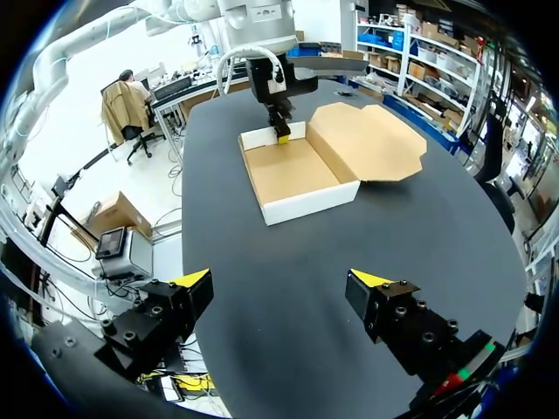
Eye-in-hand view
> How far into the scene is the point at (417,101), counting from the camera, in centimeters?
Somewhere near 174.7 centimeters.
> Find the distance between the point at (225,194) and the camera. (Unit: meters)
0.297 meters, roughly.
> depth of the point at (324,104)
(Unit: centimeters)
The point at (324,104) sits about 51.5 centimeters away.
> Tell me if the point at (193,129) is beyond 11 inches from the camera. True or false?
True
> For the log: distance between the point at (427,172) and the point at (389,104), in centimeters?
It's about 245.0 centimeters.
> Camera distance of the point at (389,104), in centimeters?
I'd estimate 193.1 centimeters.
